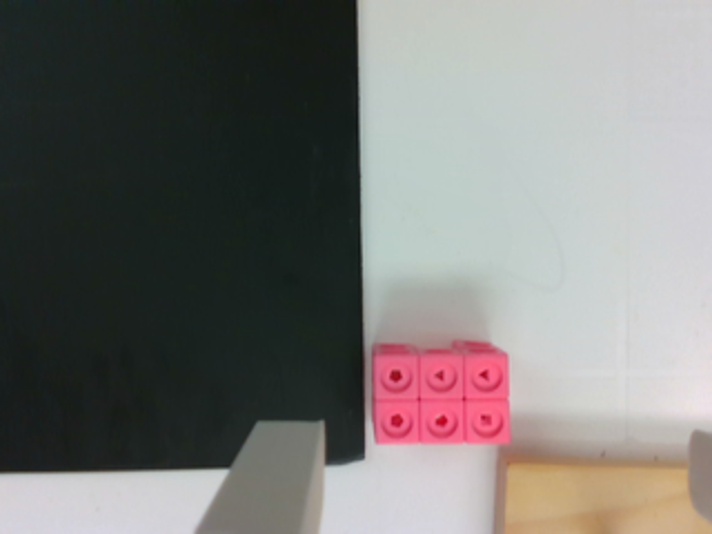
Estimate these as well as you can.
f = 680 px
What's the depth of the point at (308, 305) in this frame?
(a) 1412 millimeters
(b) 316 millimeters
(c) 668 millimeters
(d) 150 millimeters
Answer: b
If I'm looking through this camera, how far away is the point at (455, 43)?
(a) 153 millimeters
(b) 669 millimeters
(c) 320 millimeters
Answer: c
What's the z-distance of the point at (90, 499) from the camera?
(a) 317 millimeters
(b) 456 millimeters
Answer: a
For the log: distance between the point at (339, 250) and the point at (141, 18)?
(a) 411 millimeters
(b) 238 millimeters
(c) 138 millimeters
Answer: c
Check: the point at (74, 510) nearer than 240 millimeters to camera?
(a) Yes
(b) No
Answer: b
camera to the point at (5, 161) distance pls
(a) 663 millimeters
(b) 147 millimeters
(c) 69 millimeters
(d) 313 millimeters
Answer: d
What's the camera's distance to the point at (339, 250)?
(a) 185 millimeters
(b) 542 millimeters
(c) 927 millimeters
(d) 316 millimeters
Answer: d
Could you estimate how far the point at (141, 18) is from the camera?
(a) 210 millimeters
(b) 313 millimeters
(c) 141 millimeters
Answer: b
